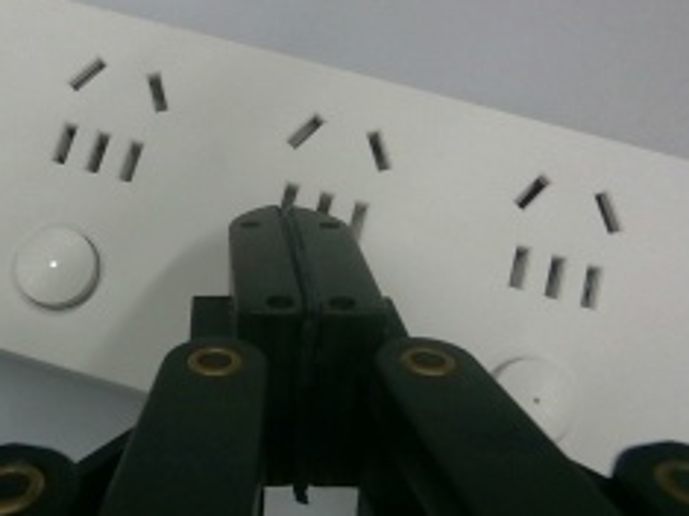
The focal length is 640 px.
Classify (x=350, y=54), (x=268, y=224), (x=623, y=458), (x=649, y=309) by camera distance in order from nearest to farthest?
1. (x=623, y=458)
2. (x=268, y=224)
3. (x=649, y=309)
4. (x=350, y=54)

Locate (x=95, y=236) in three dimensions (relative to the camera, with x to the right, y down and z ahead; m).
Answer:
(-0.045, -0.004, 0.109)

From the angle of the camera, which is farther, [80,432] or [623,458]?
[80,432]

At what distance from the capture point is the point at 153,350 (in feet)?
0.35

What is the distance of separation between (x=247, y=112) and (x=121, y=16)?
32 mm

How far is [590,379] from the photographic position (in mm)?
116

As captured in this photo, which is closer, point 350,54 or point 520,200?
point 520,200

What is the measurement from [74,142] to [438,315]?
0.07 m

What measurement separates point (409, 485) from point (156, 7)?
133 mm

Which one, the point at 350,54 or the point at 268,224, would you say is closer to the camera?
the point at 268,224

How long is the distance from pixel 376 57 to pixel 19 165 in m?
0.09

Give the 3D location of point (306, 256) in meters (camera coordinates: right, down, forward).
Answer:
(-0.006, 0.000, 0.091)

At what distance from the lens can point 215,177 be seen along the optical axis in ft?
0.38

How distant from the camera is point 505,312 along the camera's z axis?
4.59 inches

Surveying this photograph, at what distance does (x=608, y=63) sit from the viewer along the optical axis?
0.17 m

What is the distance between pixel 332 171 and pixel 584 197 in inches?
1.80

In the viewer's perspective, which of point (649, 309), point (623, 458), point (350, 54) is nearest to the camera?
point (623, 458)

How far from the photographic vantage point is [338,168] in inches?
4.68

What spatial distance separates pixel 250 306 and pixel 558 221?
6.6 cm

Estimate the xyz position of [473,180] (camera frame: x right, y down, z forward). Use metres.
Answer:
(0.023, -0.014, 0.122)

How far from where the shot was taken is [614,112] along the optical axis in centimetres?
16.5

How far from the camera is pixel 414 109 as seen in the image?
0.406ft

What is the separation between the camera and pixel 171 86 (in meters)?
0.12
